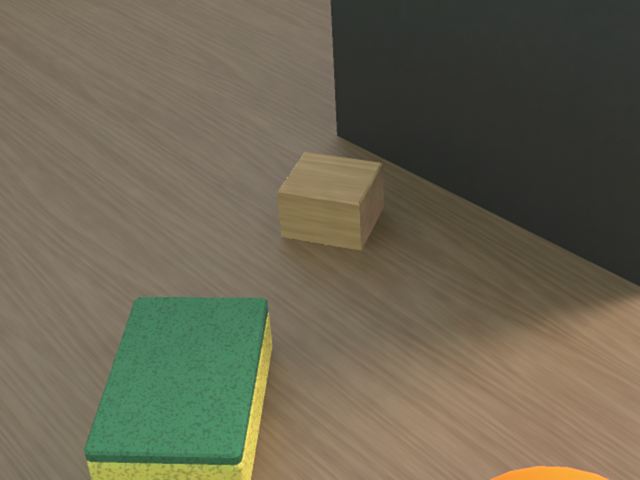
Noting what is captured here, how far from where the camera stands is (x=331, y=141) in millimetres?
602

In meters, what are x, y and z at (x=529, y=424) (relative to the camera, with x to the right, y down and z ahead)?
(0.085, 0.075, 0.415)

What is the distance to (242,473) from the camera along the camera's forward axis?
0.38 metres

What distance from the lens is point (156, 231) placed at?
1.762ft

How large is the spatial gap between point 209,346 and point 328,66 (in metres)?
0.31

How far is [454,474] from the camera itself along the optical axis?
1.299ft

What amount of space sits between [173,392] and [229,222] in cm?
15.7

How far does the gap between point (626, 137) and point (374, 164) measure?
131 mm

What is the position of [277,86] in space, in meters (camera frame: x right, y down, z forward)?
(-0.028, -0.099, 0.661)

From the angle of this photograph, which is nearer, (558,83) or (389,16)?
(558,83)

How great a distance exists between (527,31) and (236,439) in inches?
8.92

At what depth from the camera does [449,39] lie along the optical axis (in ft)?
1.65

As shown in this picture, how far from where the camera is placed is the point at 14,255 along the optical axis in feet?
1.73

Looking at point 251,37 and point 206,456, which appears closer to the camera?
point 206,456

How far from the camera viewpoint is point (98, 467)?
38.1 cm

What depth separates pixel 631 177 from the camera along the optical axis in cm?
45.6

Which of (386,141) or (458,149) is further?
(386,141)

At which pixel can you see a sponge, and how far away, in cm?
[184,391], 40.0 cm
